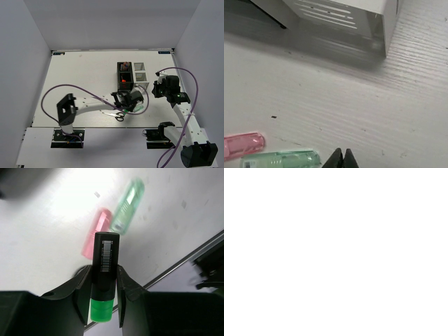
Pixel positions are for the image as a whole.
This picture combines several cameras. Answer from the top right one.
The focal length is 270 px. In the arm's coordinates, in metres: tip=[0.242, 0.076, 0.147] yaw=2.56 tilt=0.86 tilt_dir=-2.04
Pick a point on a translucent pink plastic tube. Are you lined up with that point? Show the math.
Translucent pink plastic tube: pixel (226, 149)
Going straight down, the gripper lands at: (365, 136)
Error right in the image ≈ -0.151 m
Error up in the image ≈ -0.017 m
Image right, in the arm's axes = (cos(yaw), sin(yaw)) = (cos(2.56), sin(2.56)) = (-0.836, 0.549)
Image up, in the arm's axes = (-sin(yaw), cos(yaw)) = (-0.549, -0.836)
Move = error right × image right + error up × image up = -0.151 × (-0.836, 0.549) + (-0.017) × (-0.549, -0.836) = (0.136, -0.069) m
Target = tip + move = (0.242, 0.076) + (0.136, -0.069) = (0.378, 0.007) m
Distance to move = √(0.136² + (-0.069)²) = 0.153 m
Lined up (within 0.02 m)? 0.153 ≥ 0.02, so no
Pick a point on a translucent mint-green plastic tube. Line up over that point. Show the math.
Translucent mint-green plastic tube: pixel (281, 162)
Going straight down, the gripper lands at: (365, 136)
Error right in the image ≈ -0.088 m
Error up in the image ≈ -0.029 m
Image right, in the arm's axes = (cos(yaw), sin(yaw)) = (cos(2.56), sin(2.56)) = (-0.836, 0.549)
Image up, in the arm's axes = (-sin(yaw), cos(yaw)) = (-0.549, -0.836)
Move = error right × image right + error up × image up = -0.088 × (-0.836, 0.549) + (-0.029) × (-0.549, -0.836) = (0.089, -0.024) m
Target = tip + move = (0.242, 0.076) + (0.089, -0.024) = (0.331, 0.052) m
Distance to move = √(0.089² + (-0.024)²) = 0.092 m
Lined up to begin with (within 0.02 m)? 0.092 ≥ 0.02, so no
